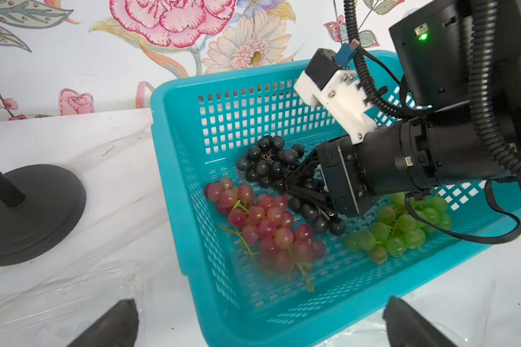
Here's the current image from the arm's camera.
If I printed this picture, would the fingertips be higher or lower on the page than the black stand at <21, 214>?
In the picture, the fingertips appear lower than the black stand at <21, 214>.
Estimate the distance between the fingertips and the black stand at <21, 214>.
It measures 11.6 in.
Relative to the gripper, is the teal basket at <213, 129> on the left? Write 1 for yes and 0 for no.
1
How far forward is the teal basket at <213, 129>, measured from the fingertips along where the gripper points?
Approximately 9.4 in.
